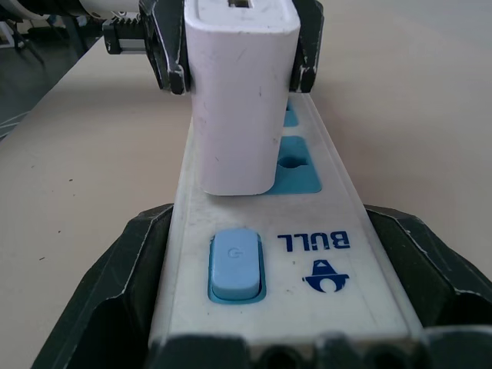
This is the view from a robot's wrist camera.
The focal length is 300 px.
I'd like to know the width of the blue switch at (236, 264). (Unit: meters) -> Around 0.011 m
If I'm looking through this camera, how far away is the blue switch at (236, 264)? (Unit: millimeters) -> Around 70 mm
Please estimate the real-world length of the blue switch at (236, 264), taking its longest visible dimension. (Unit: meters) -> Around 0.017 m
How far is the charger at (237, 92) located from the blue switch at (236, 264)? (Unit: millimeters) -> Around 40 mm
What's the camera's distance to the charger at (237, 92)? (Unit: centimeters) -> Around 7.1 cm
